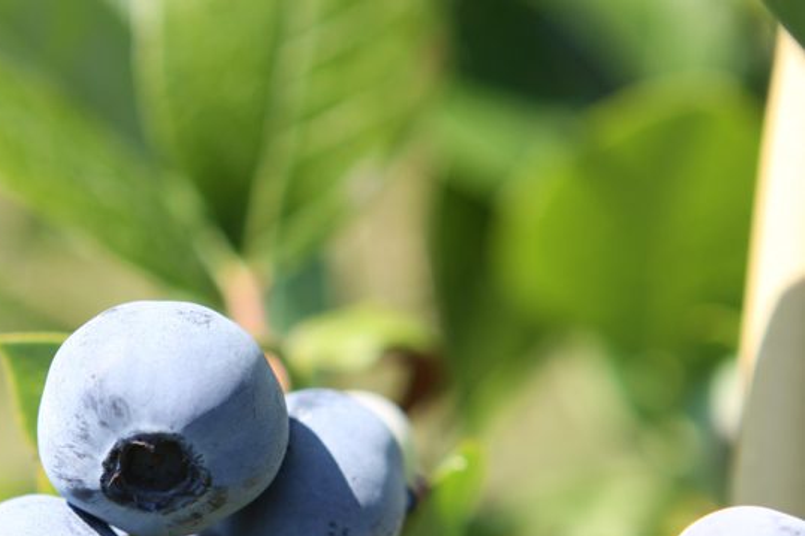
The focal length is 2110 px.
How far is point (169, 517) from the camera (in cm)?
14.0
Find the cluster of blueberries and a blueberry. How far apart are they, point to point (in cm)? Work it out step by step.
Cluster of blueberries: pixel (175, 515), depth ≈ 14.0 cm
Blueberry: pixel (160, 417), depth ≈ 13.6 cm
Difference in the image plane ≈ 0.6 cm
Depth difference = 14.0 − 13.6 = 0.4 cm
Straight-line distance = √(difference in the image plane² + depth difference²) = √(0.6² + 0.4²) = 0.7 cm
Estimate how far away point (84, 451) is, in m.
0.14
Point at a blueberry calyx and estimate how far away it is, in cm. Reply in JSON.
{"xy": [153, 472], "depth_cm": 13.9}
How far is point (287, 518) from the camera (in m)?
0.15
